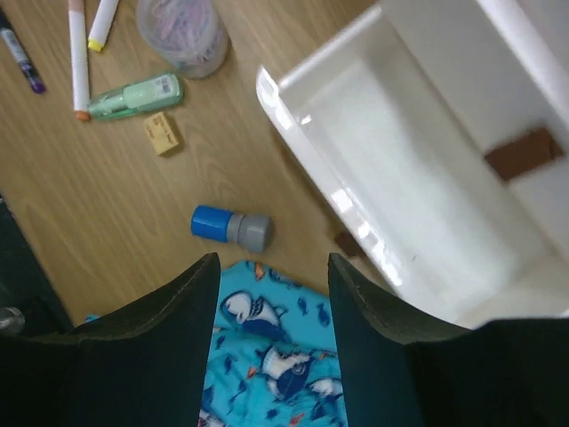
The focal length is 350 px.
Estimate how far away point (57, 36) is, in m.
0.311
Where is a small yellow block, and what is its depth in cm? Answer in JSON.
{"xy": [161, 133], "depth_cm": 30.0}
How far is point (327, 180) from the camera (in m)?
0.233
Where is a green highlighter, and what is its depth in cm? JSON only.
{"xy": [158, 92], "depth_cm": 29.6}
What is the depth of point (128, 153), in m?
0.314
